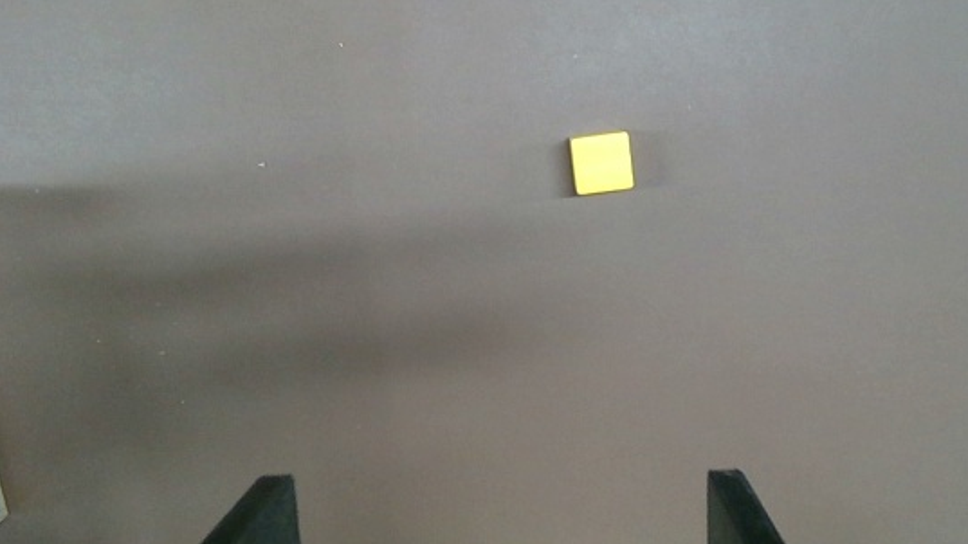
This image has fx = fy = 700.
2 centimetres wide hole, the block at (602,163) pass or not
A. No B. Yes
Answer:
A. No
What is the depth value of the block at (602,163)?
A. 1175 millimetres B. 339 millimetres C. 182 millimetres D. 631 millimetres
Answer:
D. 631 millimetres
